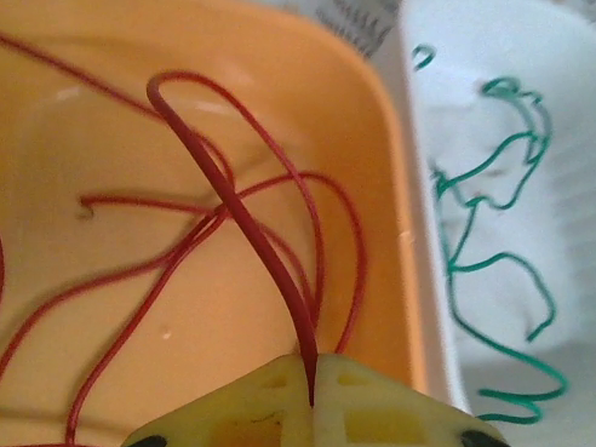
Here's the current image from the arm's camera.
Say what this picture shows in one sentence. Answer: A wrist or hand-held camera view of yellowish gripper fingers at a red cable over an orange container, with green wire in a white container alongside.
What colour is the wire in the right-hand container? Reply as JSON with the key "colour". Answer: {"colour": "green"}
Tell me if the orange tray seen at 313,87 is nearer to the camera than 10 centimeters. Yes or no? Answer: No
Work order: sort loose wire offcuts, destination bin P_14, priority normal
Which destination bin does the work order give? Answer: Bin P_14
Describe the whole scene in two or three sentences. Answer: Several loops of red cable or wire lie in an orange container on the left, and one strand runs up from between the yellowish gripper fingers at the bottom. On the right, a white container holds thin, tangled green wire. A bit of printed material is visible behind them at the top, too blurry to read.
